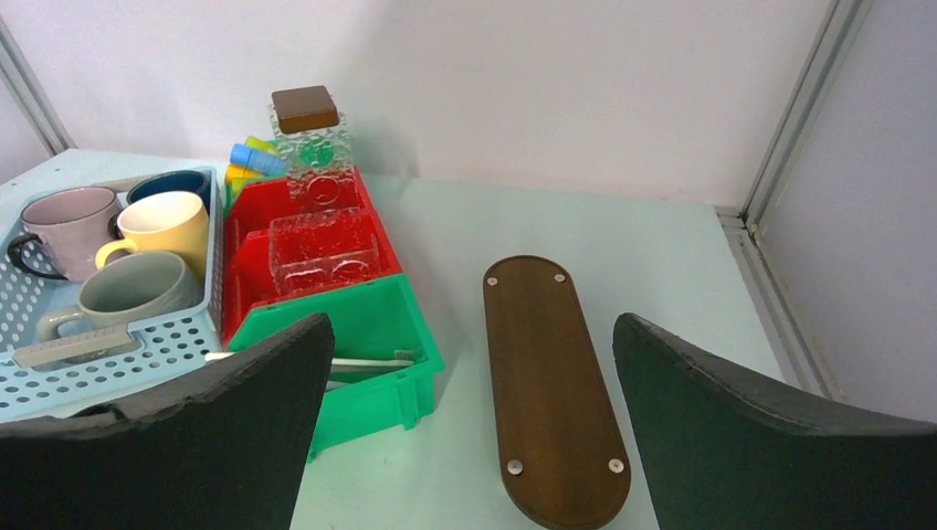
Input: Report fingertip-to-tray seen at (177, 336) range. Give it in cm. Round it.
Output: 39 cm
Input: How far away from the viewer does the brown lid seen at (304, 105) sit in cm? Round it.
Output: 50 cm
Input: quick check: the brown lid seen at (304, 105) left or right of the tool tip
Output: left
